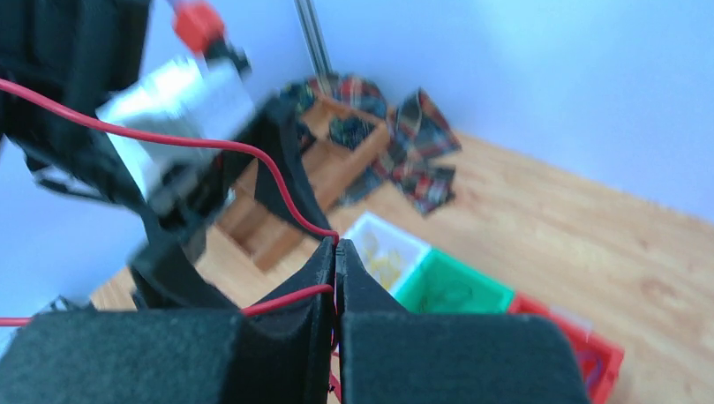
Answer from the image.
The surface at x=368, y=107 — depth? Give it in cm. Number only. 79.5
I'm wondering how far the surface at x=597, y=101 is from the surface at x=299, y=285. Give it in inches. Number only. 23.9
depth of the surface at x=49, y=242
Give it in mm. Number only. 649
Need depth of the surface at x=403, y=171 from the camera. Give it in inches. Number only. 28.5
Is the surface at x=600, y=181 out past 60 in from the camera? no
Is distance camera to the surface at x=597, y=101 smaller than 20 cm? no
